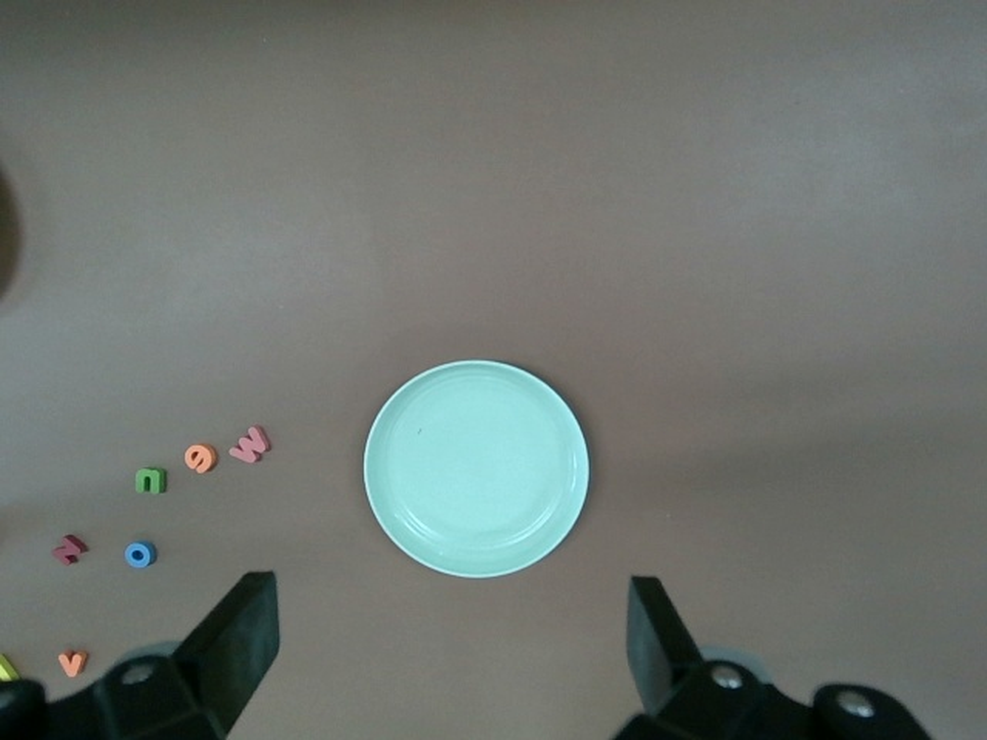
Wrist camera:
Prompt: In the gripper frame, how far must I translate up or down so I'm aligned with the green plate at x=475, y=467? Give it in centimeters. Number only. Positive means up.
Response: -7.2

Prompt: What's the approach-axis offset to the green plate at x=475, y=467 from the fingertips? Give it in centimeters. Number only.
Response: 37.7

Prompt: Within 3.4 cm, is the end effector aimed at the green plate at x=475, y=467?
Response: nope

